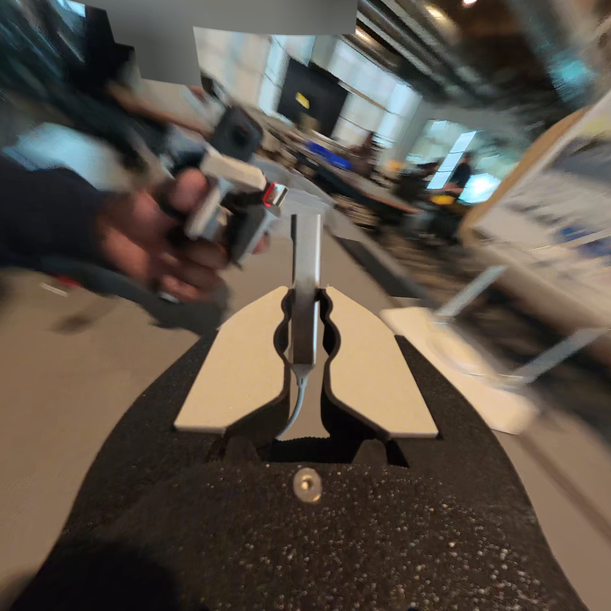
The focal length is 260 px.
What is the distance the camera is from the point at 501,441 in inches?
12.19

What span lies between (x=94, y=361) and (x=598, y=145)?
25.28 inches

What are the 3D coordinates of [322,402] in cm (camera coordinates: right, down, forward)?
(0.5, 3.0, 8.0)

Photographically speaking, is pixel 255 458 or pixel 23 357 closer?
pixel 255 458

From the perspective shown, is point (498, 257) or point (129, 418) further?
point (498, 257)

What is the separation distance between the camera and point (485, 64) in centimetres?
483.3

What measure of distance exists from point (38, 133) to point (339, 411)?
758 mm

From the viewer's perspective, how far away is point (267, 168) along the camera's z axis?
0.621 m

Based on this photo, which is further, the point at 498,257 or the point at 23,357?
the point at 498,257

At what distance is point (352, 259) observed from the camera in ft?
1.979

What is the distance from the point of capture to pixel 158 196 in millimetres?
189

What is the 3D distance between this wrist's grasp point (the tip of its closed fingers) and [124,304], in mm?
210

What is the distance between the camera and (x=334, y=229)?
73.4 centimetres

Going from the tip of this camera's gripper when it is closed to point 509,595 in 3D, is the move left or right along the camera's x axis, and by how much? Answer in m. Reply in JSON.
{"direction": "right", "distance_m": 0.030}

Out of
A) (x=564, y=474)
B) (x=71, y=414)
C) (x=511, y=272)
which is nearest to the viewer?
(x=71, y=414)

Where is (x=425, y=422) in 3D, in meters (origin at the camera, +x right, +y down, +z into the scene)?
(0.031, 0.030, 0.066)

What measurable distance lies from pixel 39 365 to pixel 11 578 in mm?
120

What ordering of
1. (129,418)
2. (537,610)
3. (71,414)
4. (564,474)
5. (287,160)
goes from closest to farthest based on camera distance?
(537,610), (129,418), (71,414), (564,474), (287,160)

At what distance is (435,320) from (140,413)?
49.2 cm

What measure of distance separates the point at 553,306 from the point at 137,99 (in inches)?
76.55

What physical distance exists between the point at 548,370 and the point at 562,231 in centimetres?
301.5

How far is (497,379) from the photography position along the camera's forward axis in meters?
0.409

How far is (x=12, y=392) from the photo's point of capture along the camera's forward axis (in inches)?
6.49

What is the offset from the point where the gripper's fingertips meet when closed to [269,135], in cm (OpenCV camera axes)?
(-59.8, -280.3, 409.2)

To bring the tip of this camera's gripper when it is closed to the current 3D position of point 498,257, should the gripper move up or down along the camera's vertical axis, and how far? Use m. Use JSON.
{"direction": "up", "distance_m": 0.067}

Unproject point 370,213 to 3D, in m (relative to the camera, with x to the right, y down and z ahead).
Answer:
(1.033, -1.462, 4.068)

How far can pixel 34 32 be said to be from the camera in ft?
7.999
